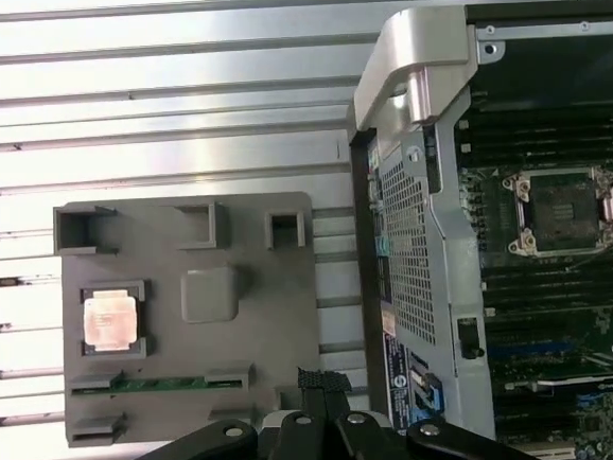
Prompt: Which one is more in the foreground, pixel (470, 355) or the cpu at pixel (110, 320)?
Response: Pixel (470, 355)

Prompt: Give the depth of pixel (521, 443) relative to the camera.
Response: About 35.3cm

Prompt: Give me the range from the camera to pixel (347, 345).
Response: About 37.0cm

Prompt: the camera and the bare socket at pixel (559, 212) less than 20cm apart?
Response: No

